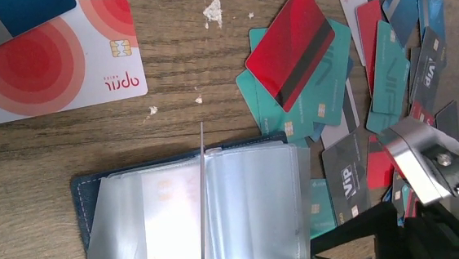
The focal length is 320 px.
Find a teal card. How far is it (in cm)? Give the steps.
Location: (392, 65)
Edges: (389, 114), (394, 34)
Apparent span = sqrt((394 - 389)**2 + (114 - 34)**2) = 80 px
Actual span ~ 7.8 cm
Depth = focal length * actual span / apparent span = 320 * 7.8 / 80 = 31.2 cm
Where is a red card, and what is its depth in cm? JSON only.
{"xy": [298, 37], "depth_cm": 24.6}
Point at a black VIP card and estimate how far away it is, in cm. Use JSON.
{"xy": [343, 160], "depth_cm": 29.3}
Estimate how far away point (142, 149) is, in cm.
19.2
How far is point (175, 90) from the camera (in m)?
0.200
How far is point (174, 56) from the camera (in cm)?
19.6
